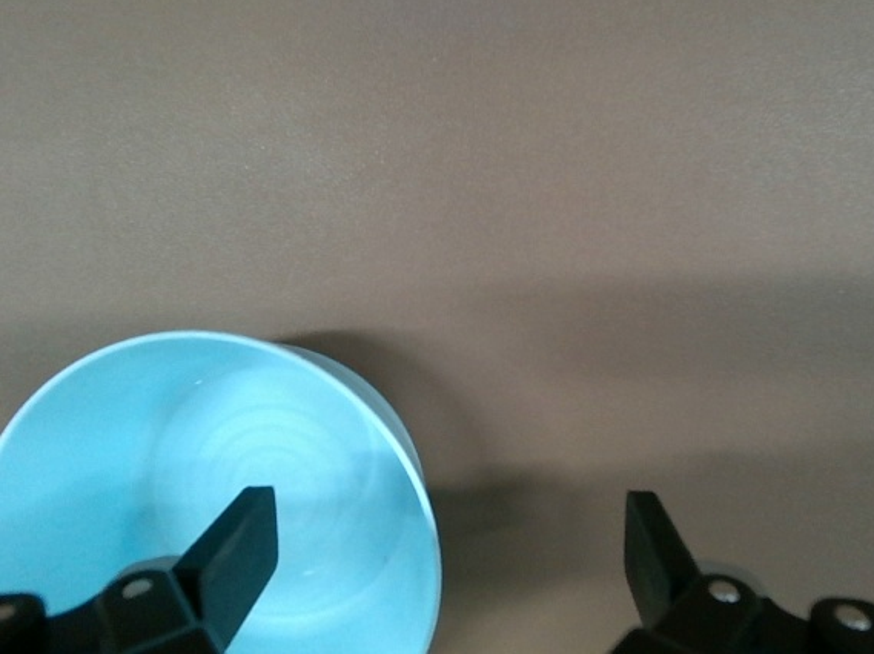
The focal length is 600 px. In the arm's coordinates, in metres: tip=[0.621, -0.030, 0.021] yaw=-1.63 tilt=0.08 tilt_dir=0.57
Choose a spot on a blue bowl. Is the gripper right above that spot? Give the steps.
Blue bowl: at (139, 442)
Going straight down, the gripper lands at: (464, 473)
Offset right in the picture ≈ -0.100 m
Offset up in the picture ≈ 0.012 m
Picture right, in the arm's axes = (cos(yaw), sin(yaw)) = (cos(-1.63), sin(-1.63)) = (-0.059, -0.998)
Picture up, in the arm's axes = (-sin(yaw), cos(yaw)) = (0.998, -0.059)
Move = offset right * picture right + offset up * picture up = -0.100 * (-0.059, -0.998) + 0.012 * (0.998, -0.059) = (0.018, 0.099) m
New position = tip + move = (0.621, -0.030) + (0.018, 0.099) = (0.639, 0.069) m
Distance to move = sqrt(0.018^2 + 0.099^2) = 0.101 m
Lined up (within 0.02 m)? 0.101 >= 0.02, so no
